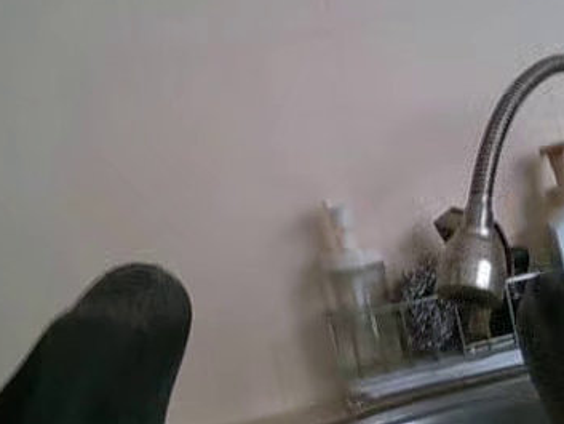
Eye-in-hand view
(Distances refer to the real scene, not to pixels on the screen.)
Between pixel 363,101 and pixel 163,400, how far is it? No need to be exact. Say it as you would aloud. Fifty-six centimetres.
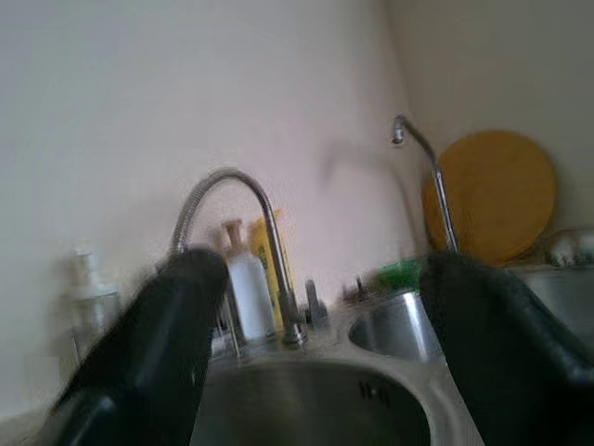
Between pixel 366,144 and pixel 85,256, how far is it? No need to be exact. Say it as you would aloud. Sixty-one centimetres.
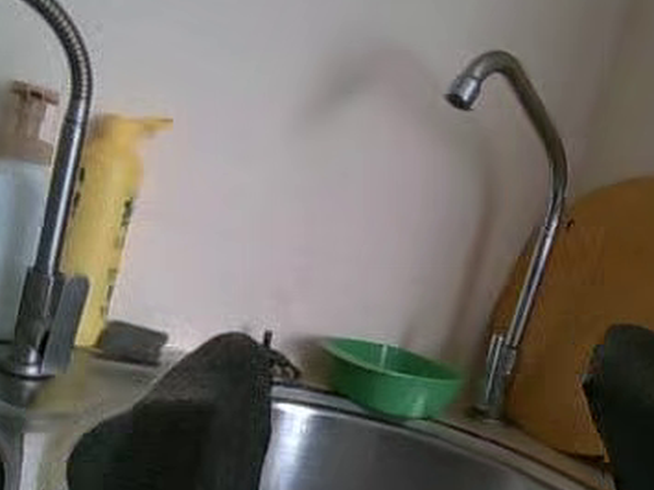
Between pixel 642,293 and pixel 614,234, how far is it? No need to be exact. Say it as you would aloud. Eight centimetres.
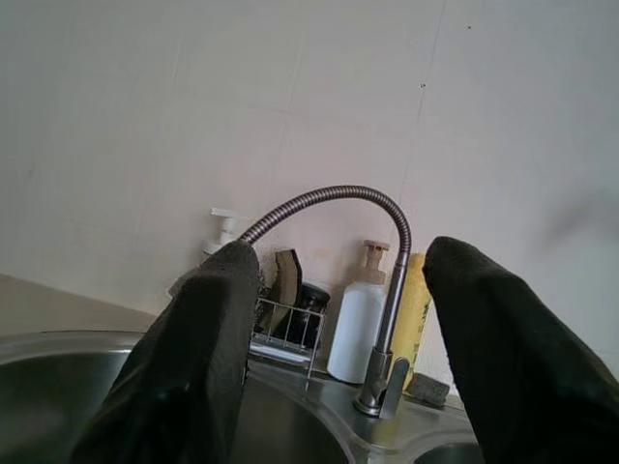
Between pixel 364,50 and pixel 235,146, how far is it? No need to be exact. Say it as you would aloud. Twenty-five centimetres.
